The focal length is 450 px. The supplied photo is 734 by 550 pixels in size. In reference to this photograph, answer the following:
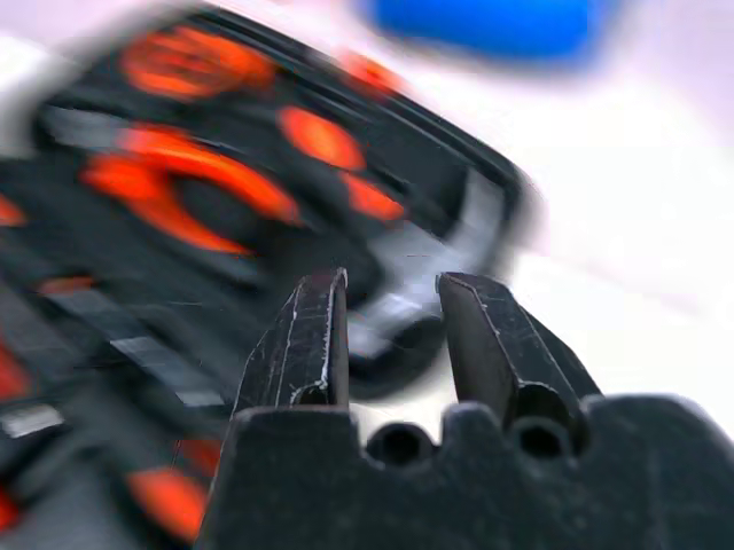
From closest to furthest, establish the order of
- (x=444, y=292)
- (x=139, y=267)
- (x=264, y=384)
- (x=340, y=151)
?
1. (x=264, y=384)
2. (x=444, y=292)
3. (x=139, y=267)
4. (x=340, y=151)

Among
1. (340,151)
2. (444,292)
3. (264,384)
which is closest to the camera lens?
(264,384)

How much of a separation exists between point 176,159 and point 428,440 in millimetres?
186

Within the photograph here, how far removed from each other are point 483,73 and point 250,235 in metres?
0.182

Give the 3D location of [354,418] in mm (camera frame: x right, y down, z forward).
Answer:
(-1, 20, 61)

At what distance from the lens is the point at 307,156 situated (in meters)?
0.211

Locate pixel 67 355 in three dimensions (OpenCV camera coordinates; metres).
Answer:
(-0.111, 0.032, 0.170)

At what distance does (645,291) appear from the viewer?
0.711 ft

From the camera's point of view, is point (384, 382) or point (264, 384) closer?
point (264, 384)

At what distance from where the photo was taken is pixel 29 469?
0.156m

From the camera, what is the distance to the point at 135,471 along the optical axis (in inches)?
6.03

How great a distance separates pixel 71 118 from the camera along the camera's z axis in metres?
0.218

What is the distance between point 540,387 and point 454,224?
0.485 feet

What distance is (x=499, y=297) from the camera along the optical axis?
0.269ft

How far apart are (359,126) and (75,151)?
0.132 m

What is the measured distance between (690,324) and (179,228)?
0.765 feet

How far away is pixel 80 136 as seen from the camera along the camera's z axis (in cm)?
21.3

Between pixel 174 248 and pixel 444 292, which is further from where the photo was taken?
pixel 174 248

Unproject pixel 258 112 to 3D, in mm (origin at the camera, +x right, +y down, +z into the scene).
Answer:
(-51, -78, 223)

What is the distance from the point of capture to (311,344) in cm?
7.0

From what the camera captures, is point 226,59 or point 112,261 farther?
point 226,59

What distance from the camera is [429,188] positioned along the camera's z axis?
0.213 meters

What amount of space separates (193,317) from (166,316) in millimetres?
11
